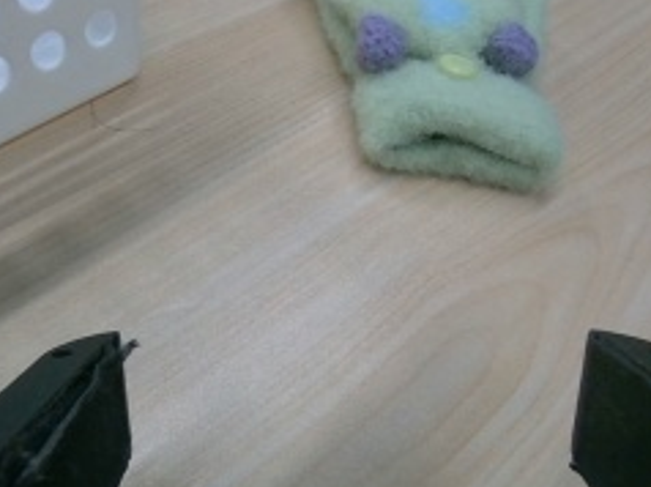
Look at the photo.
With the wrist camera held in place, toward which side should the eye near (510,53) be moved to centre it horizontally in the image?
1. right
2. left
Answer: 2.
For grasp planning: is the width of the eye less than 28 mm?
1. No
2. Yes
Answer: 2.
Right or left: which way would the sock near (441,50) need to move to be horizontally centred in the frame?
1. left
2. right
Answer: 1.
